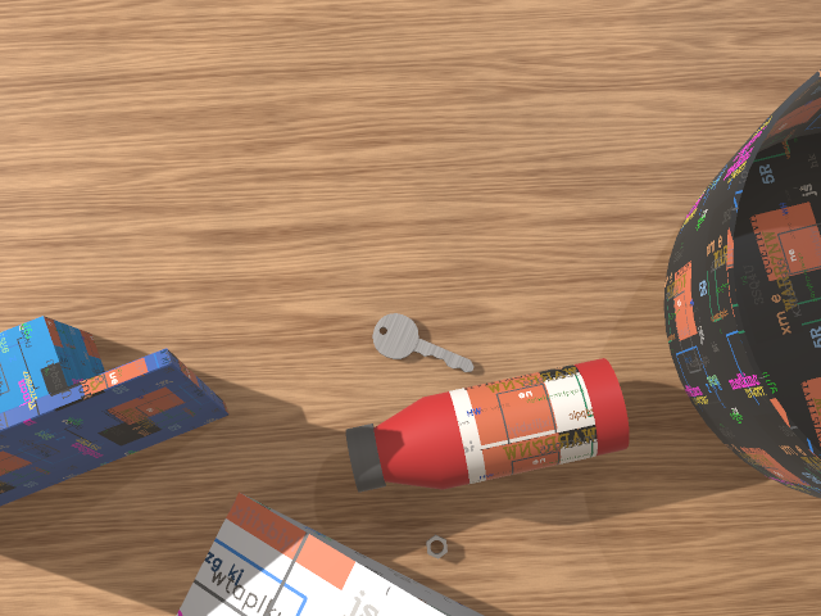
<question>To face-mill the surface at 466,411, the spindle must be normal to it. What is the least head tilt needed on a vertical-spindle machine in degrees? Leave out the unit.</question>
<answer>30</answer>
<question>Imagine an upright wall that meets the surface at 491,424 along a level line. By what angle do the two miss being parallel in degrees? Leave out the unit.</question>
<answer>83</answer>
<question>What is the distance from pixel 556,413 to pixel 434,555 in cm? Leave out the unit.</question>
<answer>9.4</answer>
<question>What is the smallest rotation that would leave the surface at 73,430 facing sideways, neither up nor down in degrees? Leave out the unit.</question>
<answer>12</answer>
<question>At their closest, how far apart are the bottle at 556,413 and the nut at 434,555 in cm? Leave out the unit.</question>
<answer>2.5</answer>
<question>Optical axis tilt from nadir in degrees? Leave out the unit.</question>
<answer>8</answer>
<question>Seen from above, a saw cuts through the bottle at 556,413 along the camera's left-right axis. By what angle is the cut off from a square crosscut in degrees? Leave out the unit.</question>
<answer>76</answer>
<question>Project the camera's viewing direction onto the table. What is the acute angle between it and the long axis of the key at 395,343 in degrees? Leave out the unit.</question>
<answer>77</answer>
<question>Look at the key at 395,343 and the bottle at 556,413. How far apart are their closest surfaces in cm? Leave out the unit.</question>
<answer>1.4</answer>
